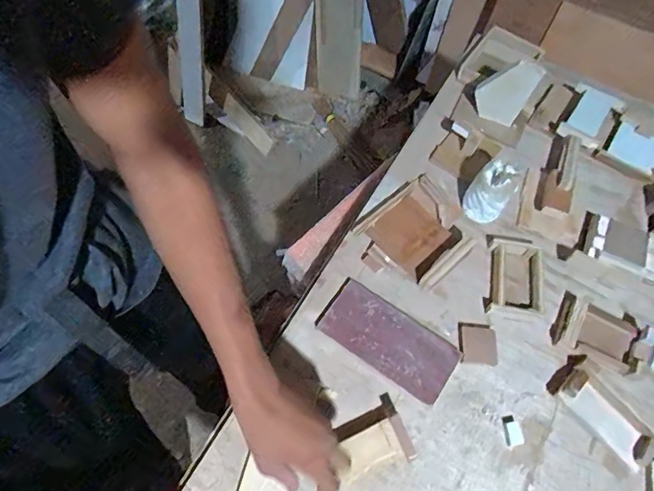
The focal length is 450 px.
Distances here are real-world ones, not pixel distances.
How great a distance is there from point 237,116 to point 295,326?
4.027 feet

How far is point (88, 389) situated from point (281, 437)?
369mm

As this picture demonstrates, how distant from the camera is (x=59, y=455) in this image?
0.629 m

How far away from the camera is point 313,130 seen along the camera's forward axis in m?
1.788

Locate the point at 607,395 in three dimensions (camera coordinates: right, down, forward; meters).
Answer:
(0.380, 0.203, 0.594)

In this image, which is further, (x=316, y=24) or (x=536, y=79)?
(x=316, y=24)

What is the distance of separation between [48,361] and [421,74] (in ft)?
5.578

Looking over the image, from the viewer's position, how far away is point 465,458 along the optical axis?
592mm

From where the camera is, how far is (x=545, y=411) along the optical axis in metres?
0.611

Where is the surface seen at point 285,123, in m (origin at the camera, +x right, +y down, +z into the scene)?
(-0.168, -0.494, 1.819)

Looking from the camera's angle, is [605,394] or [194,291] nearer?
[194,291]

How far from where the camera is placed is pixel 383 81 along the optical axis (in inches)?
74.67

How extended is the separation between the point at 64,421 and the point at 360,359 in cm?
43.0

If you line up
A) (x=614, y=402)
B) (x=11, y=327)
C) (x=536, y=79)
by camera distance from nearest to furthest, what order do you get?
(x=11, y=327) → (x=614, y=402) → (x=536, y=79)

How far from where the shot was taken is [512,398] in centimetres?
62.2

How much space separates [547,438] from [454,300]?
0.728 feet

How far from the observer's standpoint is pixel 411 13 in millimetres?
1813

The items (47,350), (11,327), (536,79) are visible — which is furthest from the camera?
(536,79)

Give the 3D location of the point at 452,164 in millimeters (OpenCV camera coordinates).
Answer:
(222, -143, 780)

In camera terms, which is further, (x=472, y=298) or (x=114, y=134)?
(x=472, y=298)

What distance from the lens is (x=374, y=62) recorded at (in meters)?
2.017

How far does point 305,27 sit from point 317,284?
1.392 m

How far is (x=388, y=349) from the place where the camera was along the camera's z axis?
629mm
